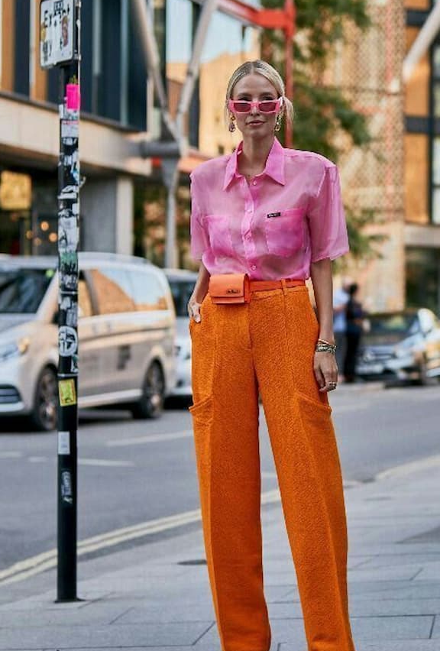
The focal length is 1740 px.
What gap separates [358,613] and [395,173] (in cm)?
5110

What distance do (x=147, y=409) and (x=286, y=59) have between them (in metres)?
19.2

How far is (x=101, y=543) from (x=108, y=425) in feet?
32.0

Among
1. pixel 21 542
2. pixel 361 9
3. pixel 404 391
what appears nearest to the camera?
pixel 21 542

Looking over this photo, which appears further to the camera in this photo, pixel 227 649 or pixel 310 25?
pixel 310 25

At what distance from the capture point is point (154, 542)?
10320mm

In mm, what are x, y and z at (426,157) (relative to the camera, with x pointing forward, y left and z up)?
(59350, -7057, 5726)

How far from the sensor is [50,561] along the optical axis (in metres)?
9.57

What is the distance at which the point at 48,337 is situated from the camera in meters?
18.5

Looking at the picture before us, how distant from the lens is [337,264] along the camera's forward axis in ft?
153

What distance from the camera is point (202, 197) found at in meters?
5.50

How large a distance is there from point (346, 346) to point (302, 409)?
2590 centimetres

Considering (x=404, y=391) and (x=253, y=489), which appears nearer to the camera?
(x=253, y=489)

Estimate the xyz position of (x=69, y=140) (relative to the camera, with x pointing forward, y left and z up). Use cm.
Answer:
(759, 66, 81)

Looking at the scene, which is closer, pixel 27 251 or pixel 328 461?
pixel 328 461

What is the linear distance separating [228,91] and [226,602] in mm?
1610

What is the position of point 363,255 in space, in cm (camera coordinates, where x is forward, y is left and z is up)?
(4430, -367, 178)

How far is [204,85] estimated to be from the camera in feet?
128

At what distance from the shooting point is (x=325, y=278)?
17.9 feet

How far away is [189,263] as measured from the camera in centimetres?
4184

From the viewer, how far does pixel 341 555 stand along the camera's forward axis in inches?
211

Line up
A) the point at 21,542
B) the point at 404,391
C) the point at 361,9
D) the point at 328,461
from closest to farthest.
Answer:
1. the point at 328,461
2. the point at 21,542
3. the point at 404,391
4. the point at 361,9

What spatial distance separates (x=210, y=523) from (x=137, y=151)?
3076 cm
